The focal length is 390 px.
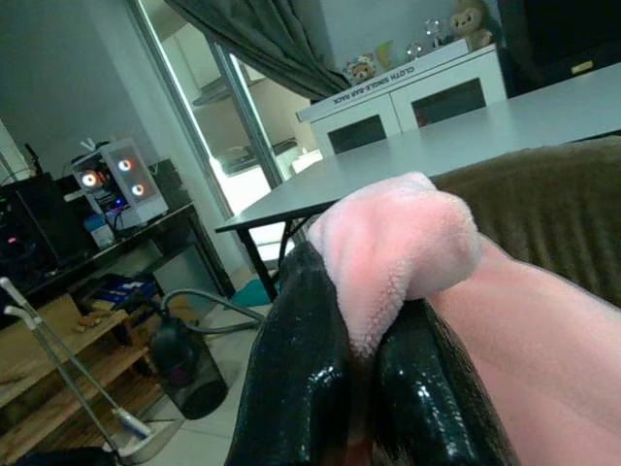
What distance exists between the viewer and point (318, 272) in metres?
0.072

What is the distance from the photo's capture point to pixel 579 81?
1.012 metres

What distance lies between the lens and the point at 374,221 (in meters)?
0.071

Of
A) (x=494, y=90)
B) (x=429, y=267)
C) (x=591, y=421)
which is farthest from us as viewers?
(x=494, y=90)

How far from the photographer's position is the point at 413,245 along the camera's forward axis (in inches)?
2.43

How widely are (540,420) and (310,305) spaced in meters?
0.063

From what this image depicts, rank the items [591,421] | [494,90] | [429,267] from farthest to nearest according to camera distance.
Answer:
1. [494,90]
2. [591,421]
3. [429,267]

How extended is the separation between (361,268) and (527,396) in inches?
2.26

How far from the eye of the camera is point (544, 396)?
0.296 ft

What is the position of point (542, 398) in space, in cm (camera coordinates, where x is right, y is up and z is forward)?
(5.3, -3.8, 9.0)

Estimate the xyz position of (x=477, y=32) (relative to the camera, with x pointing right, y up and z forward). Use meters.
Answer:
(0.565, 0.688, 1.345)

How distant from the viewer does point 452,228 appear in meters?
0.063

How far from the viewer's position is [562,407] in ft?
0.292

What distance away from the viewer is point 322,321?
0.061m

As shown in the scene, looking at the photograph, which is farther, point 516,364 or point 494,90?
point 494,90

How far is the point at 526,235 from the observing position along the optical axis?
59.1 centimetres

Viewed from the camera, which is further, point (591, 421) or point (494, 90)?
point (494, 90)

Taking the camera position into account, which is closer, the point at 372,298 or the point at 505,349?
the point at 372,298

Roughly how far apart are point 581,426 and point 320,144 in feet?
4.955

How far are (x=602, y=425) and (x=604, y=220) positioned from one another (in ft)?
1.836

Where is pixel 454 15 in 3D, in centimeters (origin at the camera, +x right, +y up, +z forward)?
(49.7, 76.7, 137.7)
